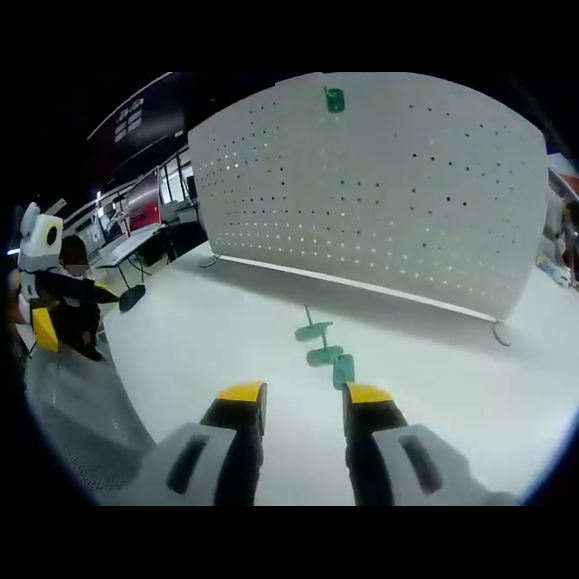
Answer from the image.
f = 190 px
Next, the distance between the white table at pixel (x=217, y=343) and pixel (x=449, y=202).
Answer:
0.384 m
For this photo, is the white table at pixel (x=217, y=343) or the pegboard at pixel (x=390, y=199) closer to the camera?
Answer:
the pegboard
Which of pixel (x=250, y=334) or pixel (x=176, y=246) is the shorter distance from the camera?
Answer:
pixel (x=250, y=334)
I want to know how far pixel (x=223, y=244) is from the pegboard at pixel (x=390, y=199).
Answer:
0.394 m
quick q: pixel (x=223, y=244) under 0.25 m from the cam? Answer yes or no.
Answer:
no
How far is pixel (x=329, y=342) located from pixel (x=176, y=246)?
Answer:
3.011 m
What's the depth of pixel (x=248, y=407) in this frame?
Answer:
0.071 m
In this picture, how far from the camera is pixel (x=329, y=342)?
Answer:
0.245 m
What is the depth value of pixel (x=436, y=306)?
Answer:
0.272 m
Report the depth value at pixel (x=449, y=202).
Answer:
0.178 m
